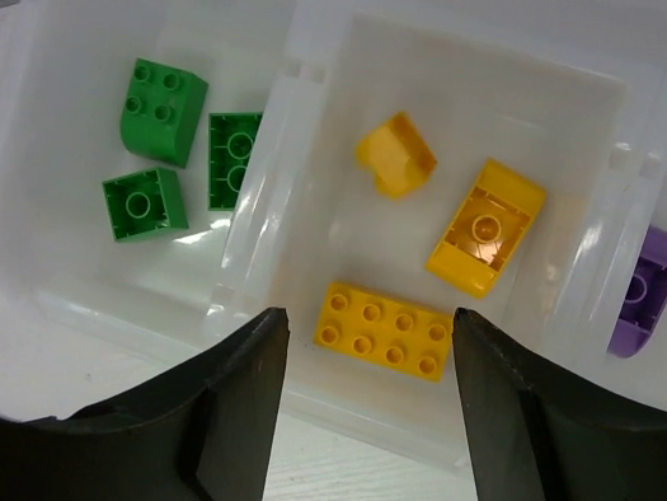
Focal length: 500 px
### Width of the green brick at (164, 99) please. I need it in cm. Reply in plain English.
3.6 cm

